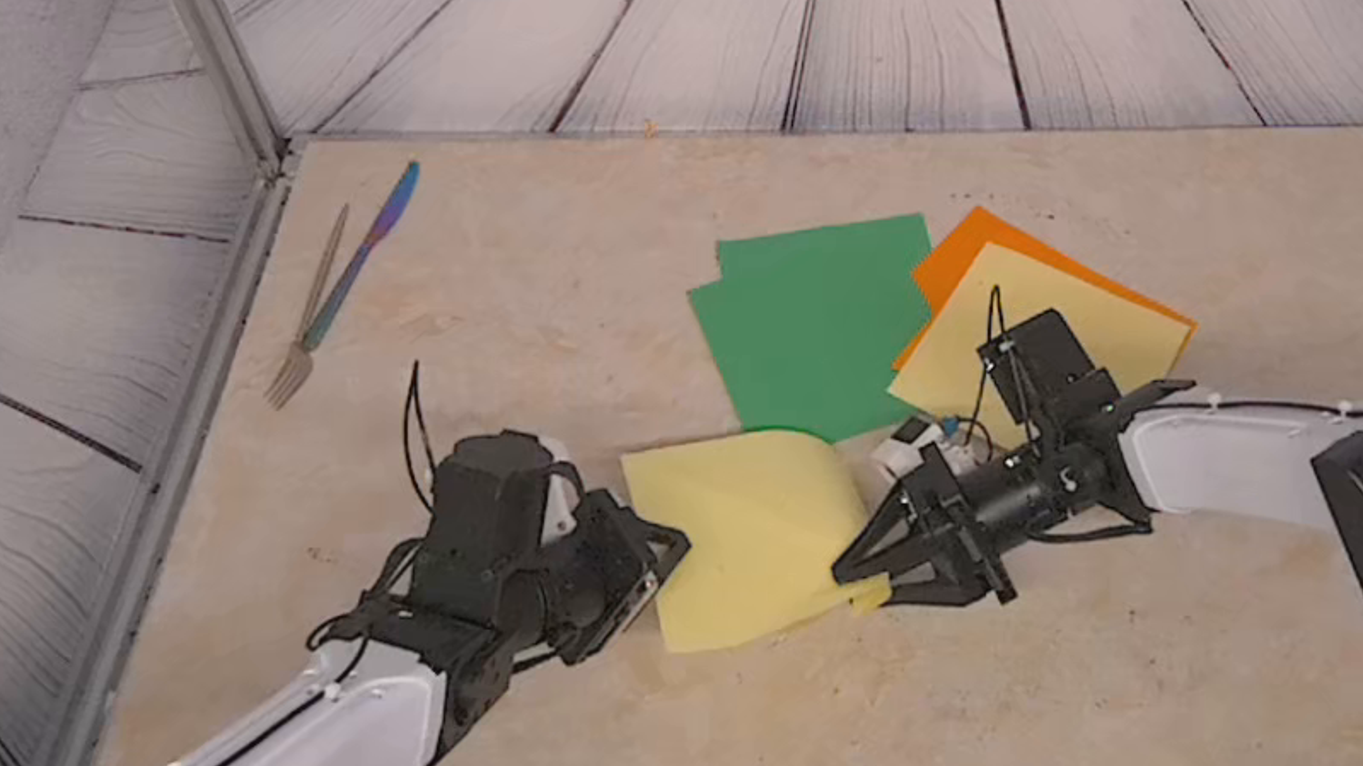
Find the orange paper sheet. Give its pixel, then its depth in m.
(939, 275), 1.142 m
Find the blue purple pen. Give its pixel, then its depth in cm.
(405, 190), 121.2 cm
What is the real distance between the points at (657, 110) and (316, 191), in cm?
32.7
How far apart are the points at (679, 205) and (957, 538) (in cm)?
48.8
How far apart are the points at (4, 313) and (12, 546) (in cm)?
16.2
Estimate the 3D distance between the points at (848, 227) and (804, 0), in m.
0.208
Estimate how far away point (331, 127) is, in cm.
126.7
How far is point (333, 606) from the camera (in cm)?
93.5
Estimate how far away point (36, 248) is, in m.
0.908
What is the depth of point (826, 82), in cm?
123.3
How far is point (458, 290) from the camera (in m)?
1.129
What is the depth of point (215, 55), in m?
1.165
